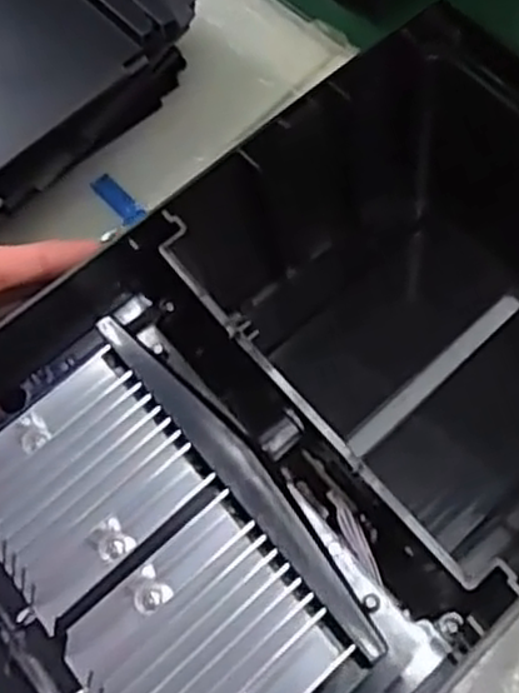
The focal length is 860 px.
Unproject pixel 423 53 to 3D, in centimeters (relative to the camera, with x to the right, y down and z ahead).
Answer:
(6.9, -12.4, 34.7)

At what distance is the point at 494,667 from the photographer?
1.280ft

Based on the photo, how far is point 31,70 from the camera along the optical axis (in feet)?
1.478

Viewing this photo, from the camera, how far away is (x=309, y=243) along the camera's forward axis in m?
0.436

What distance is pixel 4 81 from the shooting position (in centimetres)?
45.1

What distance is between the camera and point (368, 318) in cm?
51.2

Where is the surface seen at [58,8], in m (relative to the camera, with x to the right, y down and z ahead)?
(-0.110, -0.185, 0.460)

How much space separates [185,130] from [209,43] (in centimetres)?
6.1

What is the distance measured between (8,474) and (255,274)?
153 millimetres

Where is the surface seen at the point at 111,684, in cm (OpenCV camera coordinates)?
(-4.7, 10.9, 31.4)

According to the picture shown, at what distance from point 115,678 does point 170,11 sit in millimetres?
331

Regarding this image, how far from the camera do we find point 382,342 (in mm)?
526

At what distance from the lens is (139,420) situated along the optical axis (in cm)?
33.2

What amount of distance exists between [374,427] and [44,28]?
27.3 centimetres

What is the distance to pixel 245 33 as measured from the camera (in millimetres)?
543

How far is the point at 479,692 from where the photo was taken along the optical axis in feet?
1.274
